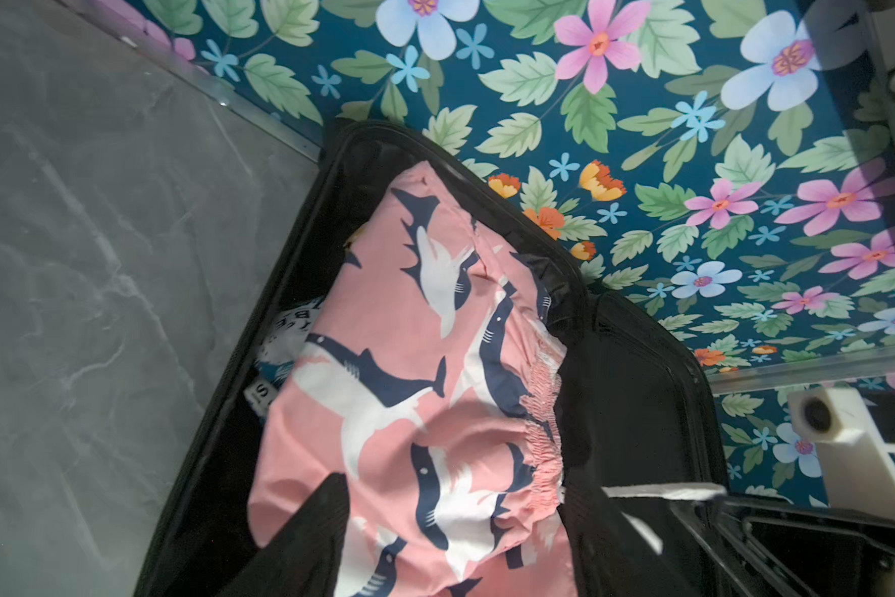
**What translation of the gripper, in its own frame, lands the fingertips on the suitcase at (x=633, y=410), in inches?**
Using the gripper's own axes, the move from the fingertips to the suitcase at (x=633, y=410) is 9.2 in to the right, 9.7 in down and 11.0 in forward.

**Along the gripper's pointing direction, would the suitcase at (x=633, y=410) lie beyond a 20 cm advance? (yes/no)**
Yes.

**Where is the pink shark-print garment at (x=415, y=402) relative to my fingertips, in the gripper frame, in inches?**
The gripper should go 1.2 in to the left, 2.9 in down and 4.5 in forward.

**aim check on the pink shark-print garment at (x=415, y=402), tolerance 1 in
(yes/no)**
No.

